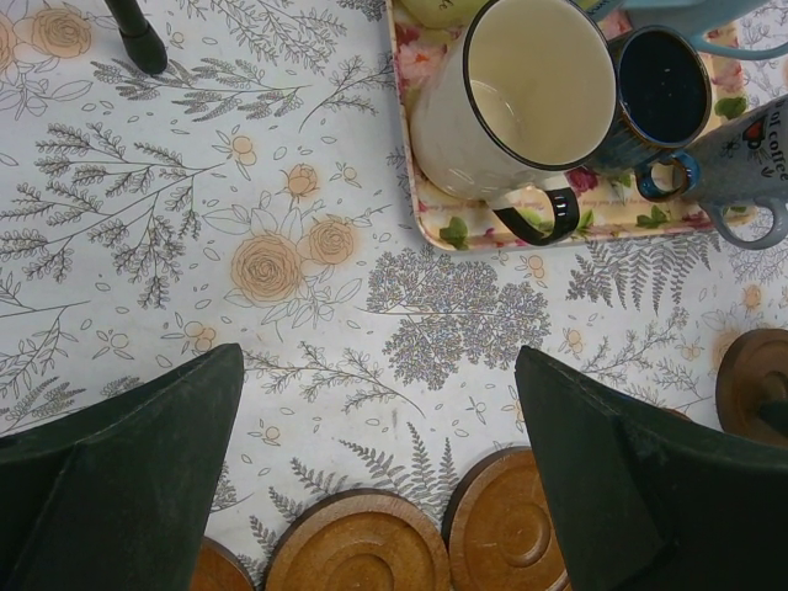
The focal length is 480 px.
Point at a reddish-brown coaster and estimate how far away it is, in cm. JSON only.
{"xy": [360, 541], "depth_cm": 27.4}
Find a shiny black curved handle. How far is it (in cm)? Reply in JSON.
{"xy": [562, 197], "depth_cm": 24.4}
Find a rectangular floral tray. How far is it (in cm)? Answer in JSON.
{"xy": [613, 212], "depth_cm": 35.0}
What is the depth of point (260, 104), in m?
0.279
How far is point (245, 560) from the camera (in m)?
0.262
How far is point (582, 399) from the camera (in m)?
0.101
